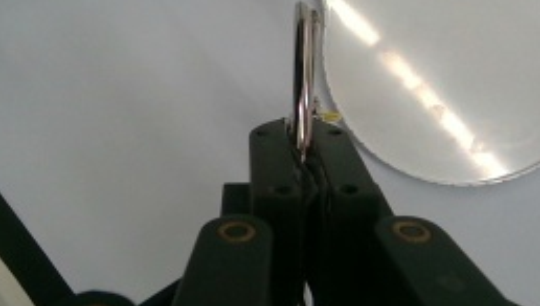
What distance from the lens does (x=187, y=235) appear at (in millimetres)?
313

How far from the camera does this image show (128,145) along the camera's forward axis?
1.032ft

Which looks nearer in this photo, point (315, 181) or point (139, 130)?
point (315, 181)

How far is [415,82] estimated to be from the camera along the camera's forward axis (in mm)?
282

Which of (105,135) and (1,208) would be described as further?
(1,208)

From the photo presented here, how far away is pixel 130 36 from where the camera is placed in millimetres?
311

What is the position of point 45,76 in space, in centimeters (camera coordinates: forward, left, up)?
(31.9, 16.2, 5.5)

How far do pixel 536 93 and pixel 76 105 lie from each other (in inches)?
11.88

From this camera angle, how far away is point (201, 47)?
30.6 cm

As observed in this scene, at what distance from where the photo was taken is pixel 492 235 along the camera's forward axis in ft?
0.956

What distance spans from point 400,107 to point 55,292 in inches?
13.01

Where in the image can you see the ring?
[302, 63]

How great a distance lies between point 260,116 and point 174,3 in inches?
3.86

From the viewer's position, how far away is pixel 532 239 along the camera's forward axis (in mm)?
289

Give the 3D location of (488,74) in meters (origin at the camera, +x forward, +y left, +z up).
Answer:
(0.279, -0.133, 0.048)

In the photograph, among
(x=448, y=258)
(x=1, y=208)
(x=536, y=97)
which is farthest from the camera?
(x=1, y=208)

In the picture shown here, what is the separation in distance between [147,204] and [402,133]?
0.176m

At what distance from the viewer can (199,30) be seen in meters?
0.305
